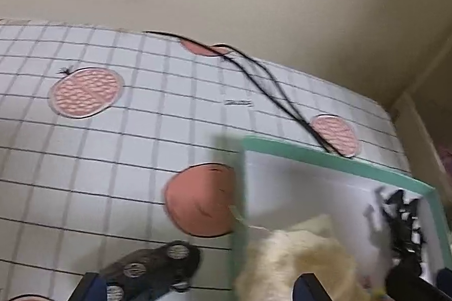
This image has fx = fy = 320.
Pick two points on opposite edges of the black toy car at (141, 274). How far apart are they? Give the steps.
True span: about 3.1 cm
Endpoints: (129, 253), (157, 299)
Apparent span = sqrt((157 - 129)^2 + (299 - 253)^2) = 54 px
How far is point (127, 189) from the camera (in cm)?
22.2
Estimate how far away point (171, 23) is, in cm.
37.9
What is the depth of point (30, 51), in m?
0.269
